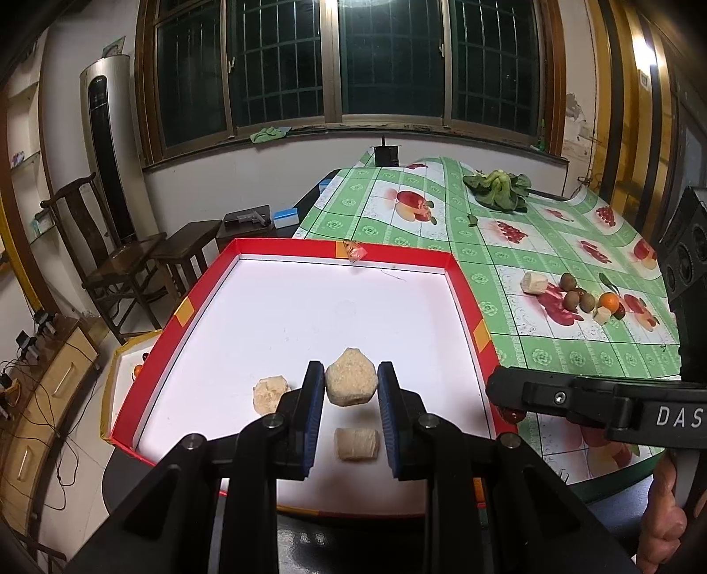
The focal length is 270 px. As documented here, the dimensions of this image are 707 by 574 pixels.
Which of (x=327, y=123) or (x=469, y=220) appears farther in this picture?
(x=327, y=123)

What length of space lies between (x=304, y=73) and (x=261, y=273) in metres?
1.569

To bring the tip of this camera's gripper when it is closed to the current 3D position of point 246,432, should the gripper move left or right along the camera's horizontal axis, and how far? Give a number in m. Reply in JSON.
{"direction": "left", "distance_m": 0.031}

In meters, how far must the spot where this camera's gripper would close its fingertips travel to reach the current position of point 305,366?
0.080

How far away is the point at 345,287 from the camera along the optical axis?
0.916ft

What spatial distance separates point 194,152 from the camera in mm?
1287

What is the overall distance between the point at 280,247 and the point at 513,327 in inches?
10.61

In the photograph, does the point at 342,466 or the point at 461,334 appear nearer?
the point at 342,466

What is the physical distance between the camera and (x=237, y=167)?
1347 millimetres

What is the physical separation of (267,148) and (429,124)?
895 mm

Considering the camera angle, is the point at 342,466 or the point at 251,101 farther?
the point at 251,101

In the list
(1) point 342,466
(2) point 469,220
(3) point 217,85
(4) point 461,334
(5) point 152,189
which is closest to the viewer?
(1) point 342,466

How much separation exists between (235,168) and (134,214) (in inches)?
27.84

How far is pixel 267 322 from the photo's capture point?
23.7cm

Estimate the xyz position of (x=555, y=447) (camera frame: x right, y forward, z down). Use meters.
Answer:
(0.152, 0.137, 0.111)

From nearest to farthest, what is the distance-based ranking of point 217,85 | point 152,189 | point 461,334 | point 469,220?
1. point 461,334
2. point 469,220
3. point 217,85
4. point 152,189

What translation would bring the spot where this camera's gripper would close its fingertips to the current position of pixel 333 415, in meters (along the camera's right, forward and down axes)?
(-0.011, 0.039, 0.042)

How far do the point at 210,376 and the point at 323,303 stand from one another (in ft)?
0.405

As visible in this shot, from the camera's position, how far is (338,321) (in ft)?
0.789

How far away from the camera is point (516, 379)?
102 mm

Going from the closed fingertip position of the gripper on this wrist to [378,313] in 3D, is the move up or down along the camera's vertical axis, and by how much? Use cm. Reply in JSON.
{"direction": "up", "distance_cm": 2.2}

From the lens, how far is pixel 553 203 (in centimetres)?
60.4

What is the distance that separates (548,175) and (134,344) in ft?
6.598

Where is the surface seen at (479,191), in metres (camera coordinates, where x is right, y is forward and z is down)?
(0.294, 0.539, -0.245)

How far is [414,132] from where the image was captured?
1.175 meters

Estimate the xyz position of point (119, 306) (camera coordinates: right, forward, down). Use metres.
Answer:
(-1.597, 1.386, 0.049)

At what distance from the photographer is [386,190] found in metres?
0.449
